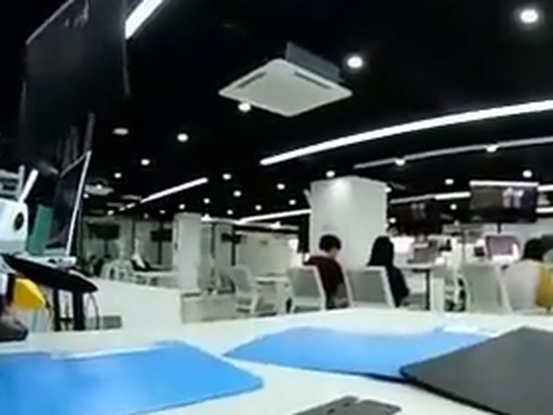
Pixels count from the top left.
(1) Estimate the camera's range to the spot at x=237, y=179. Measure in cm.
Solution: about 663 centimetres
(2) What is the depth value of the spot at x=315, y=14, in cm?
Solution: about 335 centimetres
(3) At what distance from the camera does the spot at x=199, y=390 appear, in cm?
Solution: about 43 centimetres
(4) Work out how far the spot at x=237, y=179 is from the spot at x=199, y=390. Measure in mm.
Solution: about 6258 millimetres
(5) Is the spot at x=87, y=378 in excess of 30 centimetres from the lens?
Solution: yes
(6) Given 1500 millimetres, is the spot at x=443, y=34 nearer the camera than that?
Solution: no
